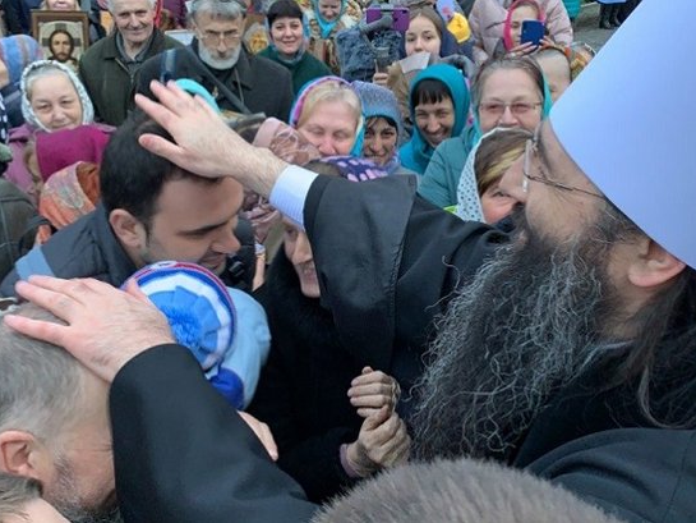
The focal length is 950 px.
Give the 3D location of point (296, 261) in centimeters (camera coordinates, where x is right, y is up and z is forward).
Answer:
(-12, 0, 224)

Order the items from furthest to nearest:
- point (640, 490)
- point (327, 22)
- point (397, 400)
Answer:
point (327, 22) → point (397, 400) → point (640, 490)

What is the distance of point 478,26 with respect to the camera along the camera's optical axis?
7.31 meters

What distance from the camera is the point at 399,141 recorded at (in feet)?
14.9

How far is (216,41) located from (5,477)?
394 cm

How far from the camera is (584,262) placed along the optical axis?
1495 millimetres

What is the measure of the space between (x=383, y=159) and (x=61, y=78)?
147 cm

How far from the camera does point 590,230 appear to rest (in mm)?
1485

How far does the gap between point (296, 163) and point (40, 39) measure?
347 cm

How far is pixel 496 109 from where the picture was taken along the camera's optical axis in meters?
3.77

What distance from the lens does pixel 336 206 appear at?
189 cm

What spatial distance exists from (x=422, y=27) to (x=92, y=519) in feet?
15.5

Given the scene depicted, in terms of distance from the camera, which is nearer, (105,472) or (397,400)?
(105,472)

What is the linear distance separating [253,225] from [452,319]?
1401 mm

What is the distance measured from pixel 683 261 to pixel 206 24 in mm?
3757

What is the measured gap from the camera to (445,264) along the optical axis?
73.0 inches

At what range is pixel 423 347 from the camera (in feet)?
6.25

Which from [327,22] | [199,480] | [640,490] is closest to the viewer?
[640,490]

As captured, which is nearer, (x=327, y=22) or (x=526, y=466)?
(x=526, y=466)

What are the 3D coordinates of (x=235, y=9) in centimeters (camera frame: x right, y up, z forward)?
(-56, 125, 474)

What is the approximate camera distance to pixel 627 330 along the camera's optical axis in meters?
1.46

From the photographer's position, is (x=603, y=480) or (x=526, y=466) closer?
(x=603, y=480)

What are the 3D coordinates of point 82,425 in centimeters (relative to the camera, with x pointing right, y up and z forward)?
(-41, -25, 148)
